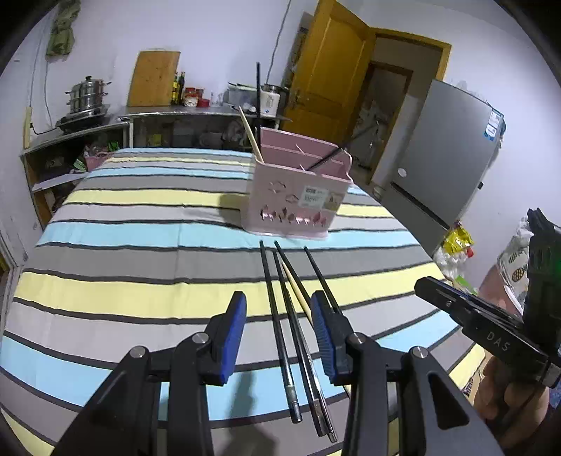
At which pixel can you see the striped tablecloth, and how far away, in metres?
(140, 246), 0.241 metres

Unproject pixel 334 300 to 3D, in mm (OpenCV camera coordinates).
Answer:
(71, 75, 258)

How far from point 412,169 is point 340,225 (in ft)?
3.328

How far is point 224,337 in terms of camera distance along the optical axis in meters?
0.078

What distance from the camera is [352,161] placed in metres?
3.516

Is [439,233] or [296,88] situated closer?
[439,233]

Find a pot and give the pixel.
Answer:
(86,95)

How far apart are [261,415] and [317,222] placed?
0.276 m

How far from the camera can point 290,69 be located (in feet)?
4.929

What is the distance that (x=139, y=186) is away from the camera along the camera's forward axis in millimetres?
336

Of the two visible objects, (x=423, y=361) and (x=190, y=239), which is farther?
(x=190, y=239)

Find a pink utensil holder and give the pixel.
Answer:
(296, 196)

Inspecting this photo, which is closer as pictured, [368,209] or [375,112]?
[368,209]

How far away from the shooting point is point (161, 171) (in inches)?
15.57

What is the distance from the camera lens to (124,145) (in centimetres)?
88.8

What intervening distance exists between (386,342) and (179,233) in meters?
0.309

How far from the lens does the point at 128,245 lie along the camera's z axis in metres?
0.235

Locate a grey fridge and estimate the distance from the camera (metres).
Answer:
(441, 158), 0.878 metres

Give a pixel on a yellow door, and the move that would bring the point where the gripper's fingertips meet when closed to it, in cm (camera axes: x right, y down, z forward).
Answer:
[330, 69], offset (44.7, -148.1, 122.5)

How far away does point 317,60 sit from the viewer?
124.9cm

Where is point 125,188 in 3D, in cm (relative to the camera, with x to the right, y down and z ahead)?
(-28.5, -9.9, 32.3)

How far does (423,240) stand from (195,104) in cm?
174.1
